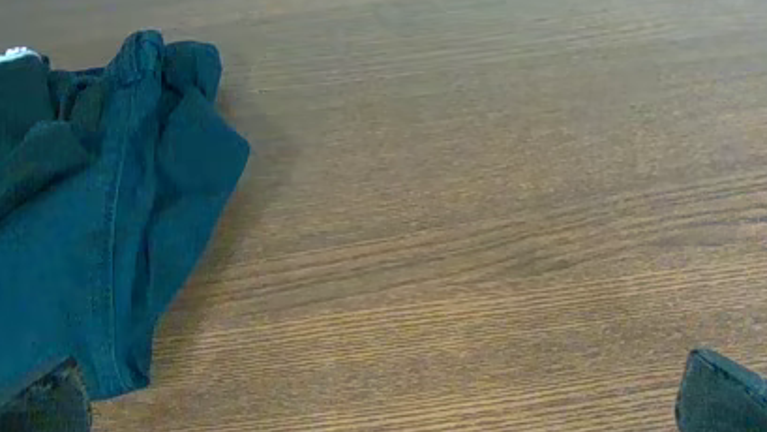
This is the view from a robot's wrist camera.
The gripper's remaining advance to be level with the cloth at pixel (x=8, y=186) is 16 centimeters.
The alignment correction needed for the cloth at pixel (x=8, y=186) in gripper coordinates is 16 centimeters left and 5 centimeters down.
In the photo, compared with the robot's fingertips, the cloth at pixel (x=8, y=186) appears higher.
